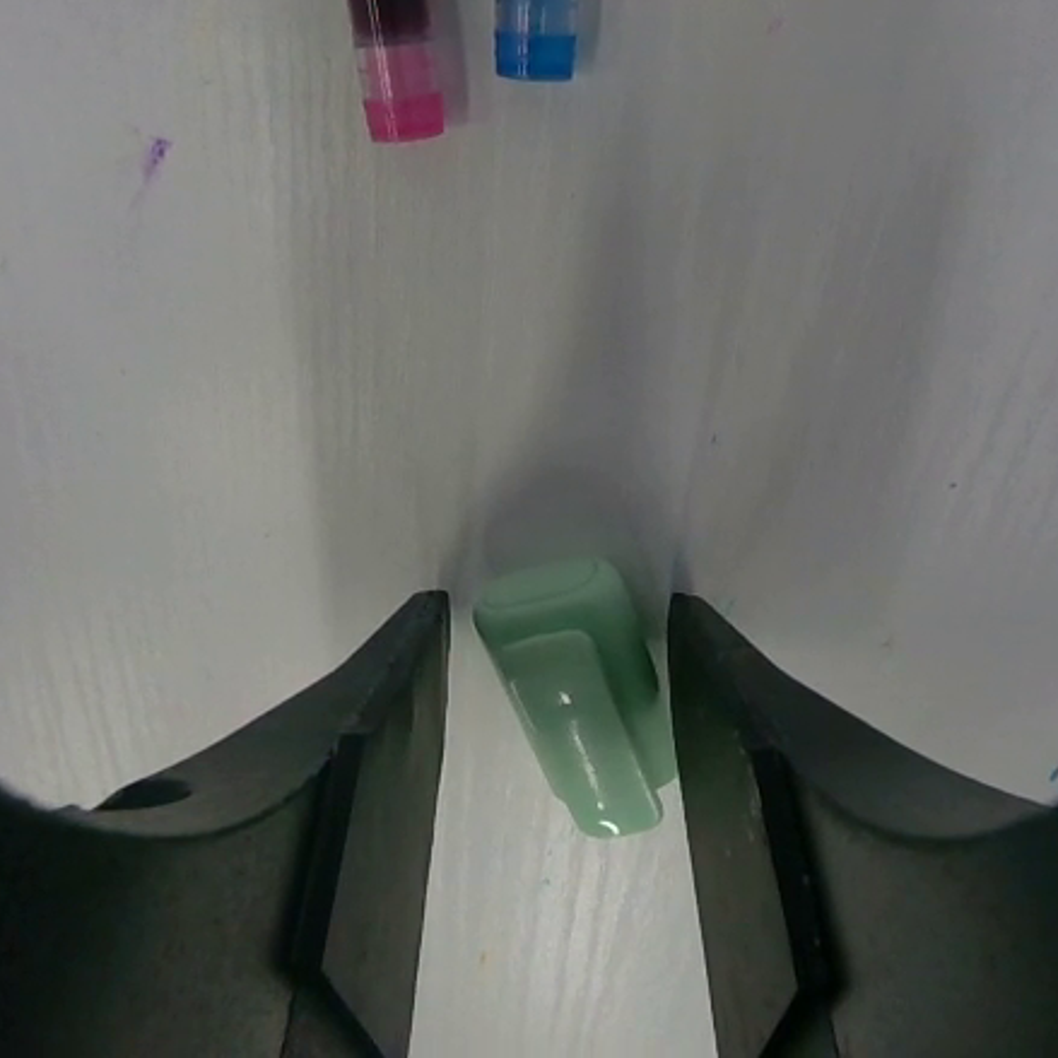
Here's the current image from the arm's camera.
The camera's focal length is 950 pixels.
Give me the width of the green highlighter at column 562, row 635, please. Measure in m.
0.021
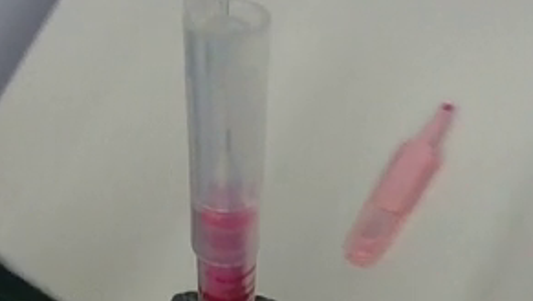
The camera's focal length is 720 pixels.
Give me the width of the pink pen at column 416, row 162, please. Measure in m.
0.027
